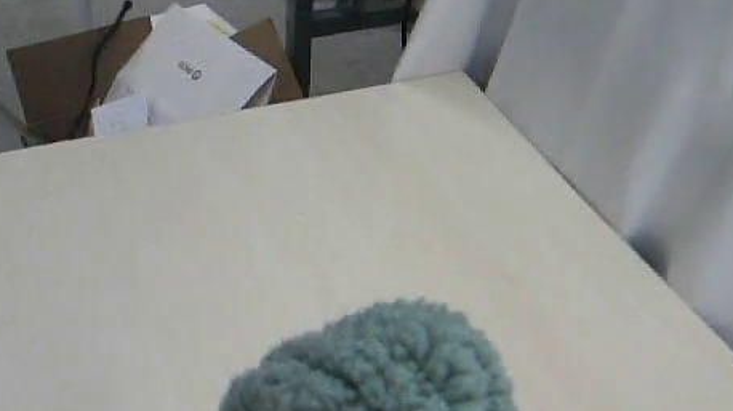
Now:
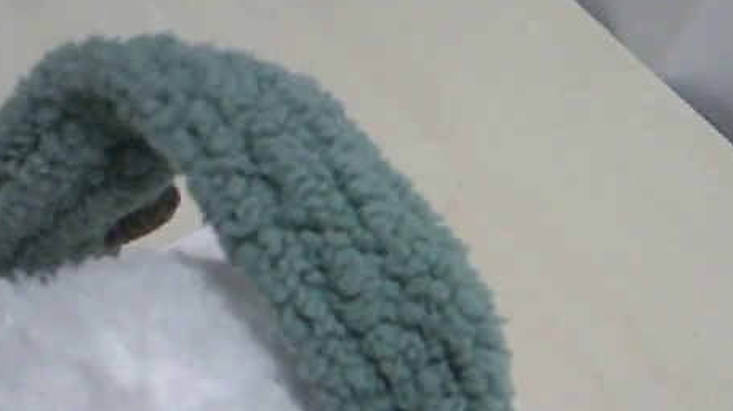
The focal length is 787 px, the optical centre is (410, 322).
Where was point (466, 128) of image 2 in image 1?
out of view
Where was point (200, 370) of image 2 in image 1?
out of view
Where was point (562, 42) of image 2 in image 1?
[710, 370]
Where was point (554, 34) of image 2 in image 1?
[703, 362]
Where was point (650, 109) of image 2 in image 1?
out of view
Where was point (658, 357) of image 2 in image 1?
out of view
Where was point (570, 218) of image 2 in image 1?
out of view
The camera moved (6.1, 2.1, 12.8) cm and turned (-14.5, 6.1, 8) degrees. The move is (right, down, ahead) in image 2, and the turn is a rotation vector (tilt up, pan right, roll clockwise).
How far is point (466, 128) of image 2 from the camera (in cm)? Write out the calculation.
Same point in image 1: out of view, so can't triangulate
Depth by eye ≈ 40.4 cm
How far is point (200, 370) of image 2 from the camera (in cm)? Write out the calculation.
Same point in image 1: out of view, so can't triangulate
Depth by eye ≈ 12.2 cm
